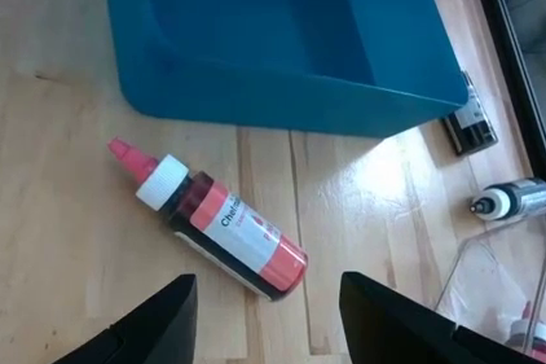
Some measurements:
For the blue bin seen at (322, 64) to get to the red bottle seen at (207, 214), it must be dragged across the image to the left.
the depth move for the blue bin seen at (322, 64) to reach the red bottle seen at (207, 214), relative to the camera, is closer
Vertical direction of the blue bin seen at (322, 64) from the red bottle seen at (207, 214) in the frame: up
